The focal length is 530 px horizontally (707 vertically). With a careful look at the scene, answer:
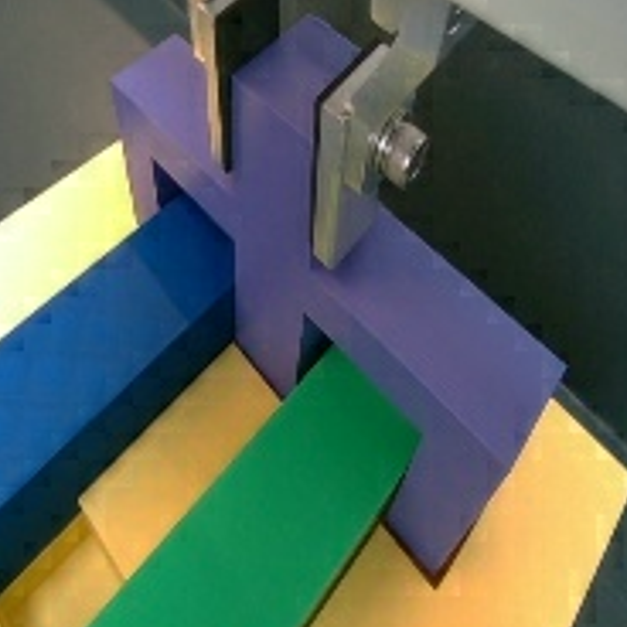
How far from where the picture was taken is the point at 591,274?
26.6 cm

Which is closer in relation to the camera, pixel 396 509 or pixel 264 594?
pixel 264 594

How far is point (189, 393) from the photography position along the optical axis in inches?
7.51

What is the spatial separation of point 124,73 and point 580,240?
213 mm

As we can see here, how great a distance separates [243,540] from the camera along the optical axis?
0.145 meters

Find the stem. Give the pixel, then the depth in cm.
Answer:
(287, 127), 12.7 cm

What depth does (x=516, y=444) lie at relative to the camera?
0.133 meters

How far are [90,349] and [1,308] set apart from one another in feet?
0.194

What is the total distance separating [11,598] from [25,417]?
5.3 centimetres

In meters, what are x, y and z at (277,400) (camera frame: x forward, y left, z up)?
(0.196, 0.014, -0.024)

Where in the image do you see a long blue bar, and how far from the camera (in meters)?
[25,458], 0.144 meters

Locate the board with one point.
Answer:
(584, 594)

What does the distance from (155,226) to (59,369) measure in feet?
0.169

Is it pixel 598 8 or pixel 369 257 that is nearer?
pixel 598 8

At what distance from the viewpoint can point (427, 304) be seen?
14.9 cm

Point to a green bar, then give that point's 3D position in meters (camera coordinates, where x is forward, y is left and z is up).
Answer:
[243,560], at (0.143, 0.019, -0.050)

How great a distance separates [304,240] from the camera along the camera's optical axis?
0.467 ft

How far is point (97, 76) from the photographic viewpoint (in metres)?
0.338

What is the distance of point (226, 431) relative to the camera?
7.36 inches

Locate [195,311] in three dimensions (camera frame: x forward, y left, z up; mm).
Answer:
(174, 39, 0)

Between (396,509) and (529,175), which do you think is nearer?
(396,509)
